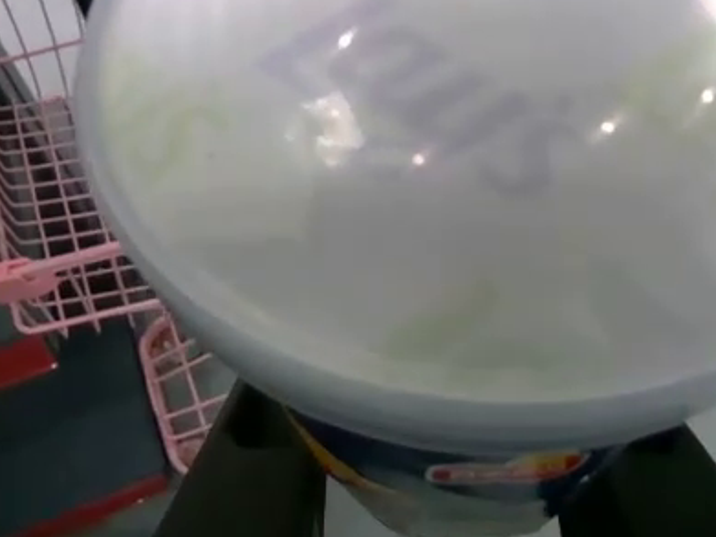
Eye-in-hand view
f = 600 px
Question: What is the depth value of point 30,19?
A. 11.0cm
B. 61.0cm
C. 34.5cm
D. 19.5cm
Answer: B

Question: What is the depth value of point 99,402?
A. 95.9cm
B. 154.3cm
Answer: A

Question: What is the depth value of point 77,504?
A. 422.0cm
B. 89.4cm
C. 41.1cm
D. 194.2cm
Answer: B

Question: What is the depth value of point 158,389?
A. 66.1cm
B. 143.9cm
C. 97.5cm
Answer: C

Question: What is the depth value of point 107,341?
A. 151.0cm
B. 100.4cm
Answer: B

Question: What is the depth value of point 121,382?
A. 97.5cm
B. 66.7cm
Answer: A

